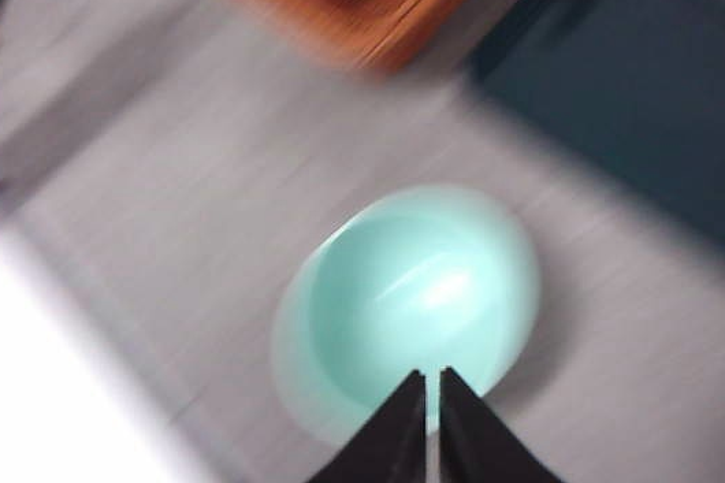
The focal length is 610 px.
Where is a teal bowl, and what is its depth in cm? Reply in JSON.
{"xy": [408, 309], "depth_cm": 36.9}
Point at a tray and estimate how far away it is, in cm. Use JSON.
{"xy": [679, 121], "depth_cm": 38.3}
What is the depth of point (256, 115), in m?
0.455
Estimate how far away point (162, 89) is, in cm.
48.4
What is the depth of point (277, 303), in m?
0.388
